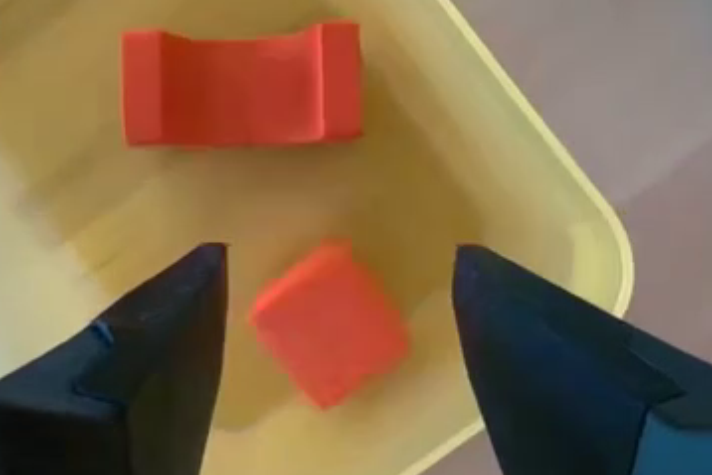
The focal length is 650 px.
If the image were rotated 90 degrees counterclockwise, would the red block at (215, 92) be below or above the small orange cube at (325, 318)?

below

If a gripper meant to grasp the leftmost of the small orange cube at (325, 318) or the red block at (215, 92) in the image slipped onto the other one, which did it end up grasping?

the small orange cube

